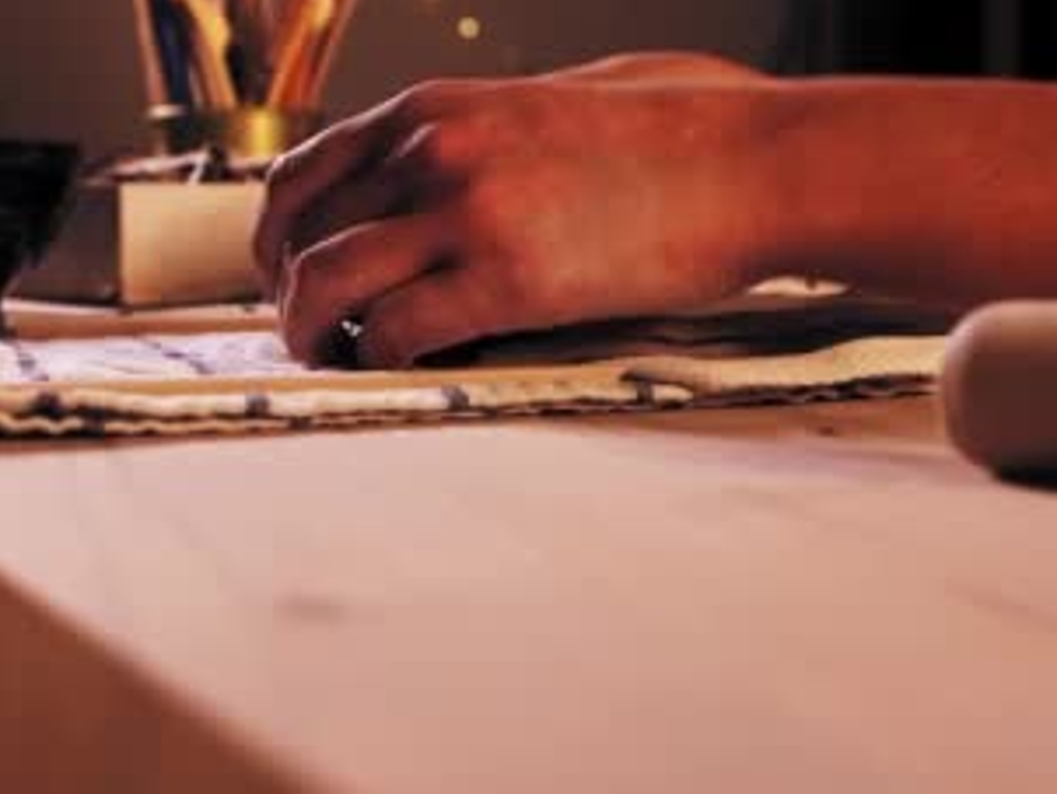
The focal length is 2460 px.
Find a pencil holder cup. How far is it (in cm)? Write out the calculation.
Pixel: (236, 131)
Opposite edges: (155, 131), (320, 127)
Size in pixels = sqrt((320 - 155)^2 + (131 - 127)^2) = 165 px
Actual size ≈ 8.0 cm
Depth = focal length * actual size / size in pixels = 2460 * 8.0 / 165 = 119.3 cm
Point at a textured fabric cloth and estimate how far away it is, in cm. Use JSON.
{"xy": [414, 397], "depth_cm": 65.2}
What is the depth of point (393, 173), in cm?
74.5
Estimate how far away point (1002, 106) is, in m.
0.739
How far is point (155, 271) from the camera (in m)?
1.002
